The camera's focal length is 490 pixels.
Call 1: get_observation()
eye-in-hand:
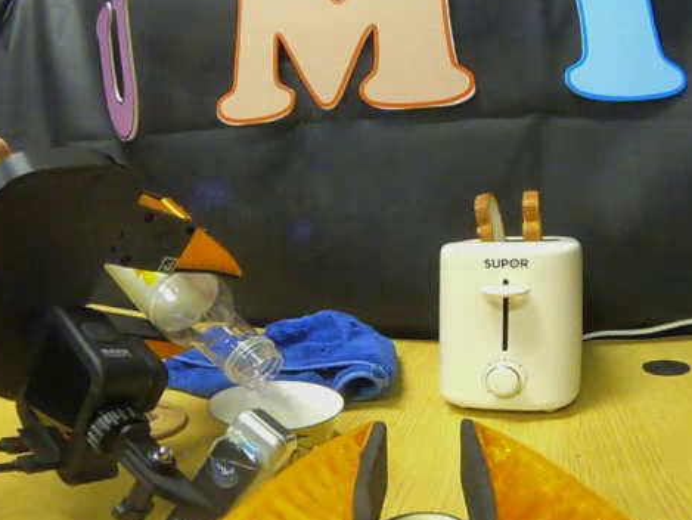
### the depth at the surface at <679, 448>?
approx. 10 inches

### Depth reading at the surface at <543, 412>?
approx. 15 inches

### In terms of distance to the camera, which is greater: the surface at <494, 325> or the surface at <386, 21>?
the surface at <386, 21>

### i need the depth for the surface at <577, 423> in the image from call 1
approx. 14 inches

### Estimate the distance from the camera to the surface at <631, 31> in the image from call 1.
approx. 18 inches

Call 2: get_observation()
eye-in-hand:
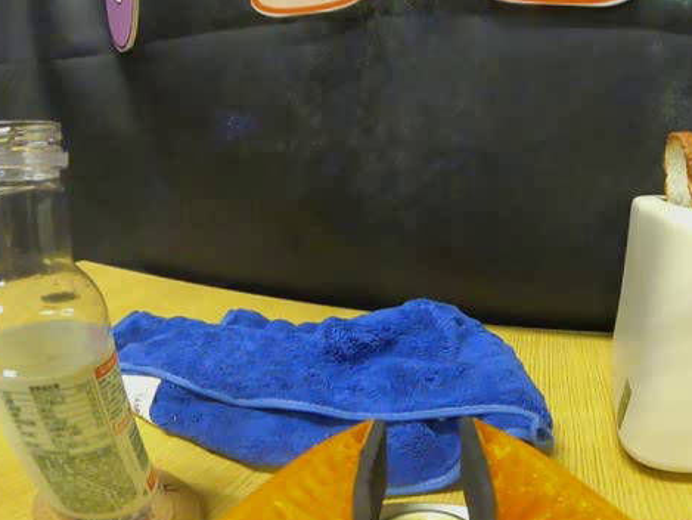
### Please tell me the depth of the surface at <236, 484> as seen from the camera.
approx. 9 inches

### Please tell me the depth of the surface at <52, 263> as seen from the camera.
approx. 6 inches

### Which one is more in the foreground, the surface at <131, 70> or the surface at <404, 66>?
the surface at <404, 66>

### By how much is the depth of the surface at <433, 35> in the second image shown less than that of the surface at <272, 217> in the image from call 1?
13 inches

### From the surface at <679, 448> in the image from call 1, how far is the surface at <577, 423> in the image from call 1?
approx. 4 inches

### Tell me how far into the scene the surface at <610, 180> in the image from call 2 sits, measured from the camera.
approx. 15 inches

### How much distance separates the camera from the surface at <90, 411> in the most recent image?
approx. 6 inches

